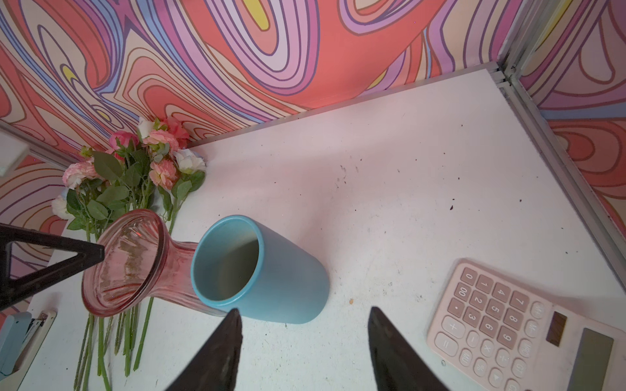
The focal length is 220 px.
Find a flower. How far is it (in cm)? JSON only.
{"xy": [164, 175], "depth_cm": 51.3}
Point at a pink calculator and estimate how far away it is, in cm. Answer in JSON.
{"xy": [518, 342], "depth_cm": 24.9}
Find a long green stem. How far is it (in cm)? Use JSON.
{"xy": [140, 349], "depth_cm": 40.7}
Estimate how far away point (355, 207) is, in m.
0.399
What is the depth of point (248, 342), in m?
0.358
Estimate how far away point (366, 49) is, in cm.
44.9
